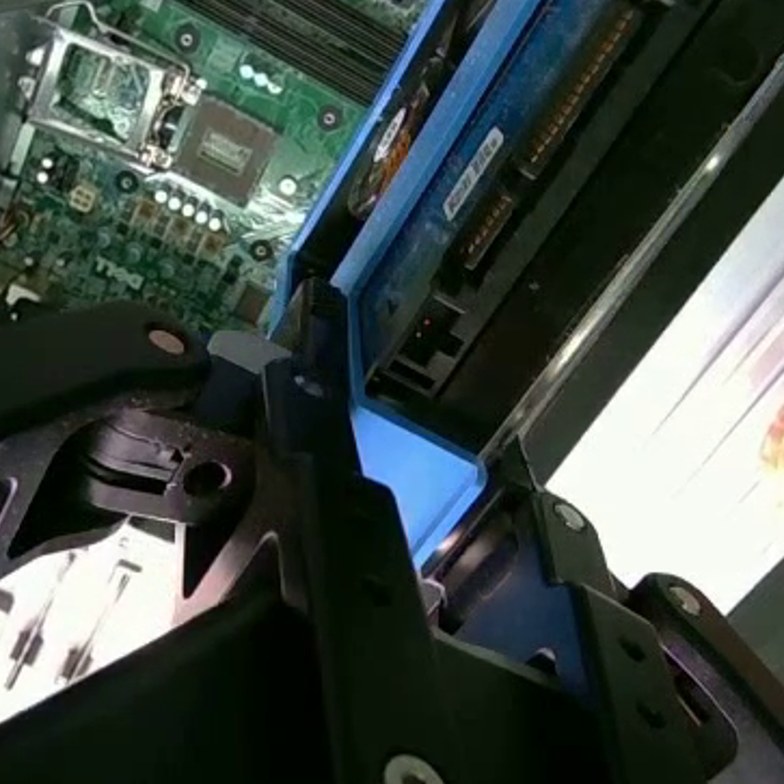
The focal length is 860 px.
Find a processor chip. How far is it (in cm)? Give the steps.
Position in the image: (225, 152)
Endpoints: (187, 132), (262, 170)
Apparent size = √((262 − 187)² + (170 − 132)²) = 84 px
Actual size ≈ 4.0 cm
Distance = focal length × actual size ÷ apparent size = 860 × 4.0 ÷ 84 = 41.0 cm
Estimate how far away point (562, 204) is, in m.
0.13
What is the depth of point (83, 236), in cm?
43.7
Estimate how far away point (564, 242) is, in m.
0.13
